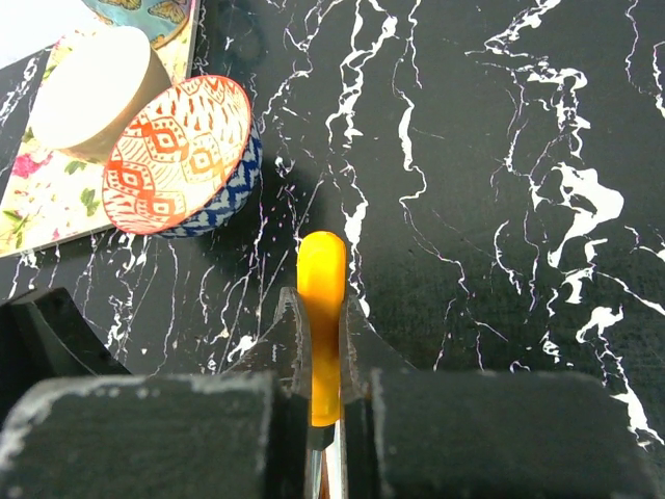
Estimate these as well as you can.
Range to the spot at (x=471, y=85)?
25.6cm
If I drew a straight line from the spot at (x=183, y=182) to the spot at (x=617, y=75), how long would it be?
28.6cm
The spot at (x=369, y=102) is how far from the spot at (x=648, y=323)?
20.7cm
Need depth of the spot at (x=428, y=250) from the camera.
22.6cm
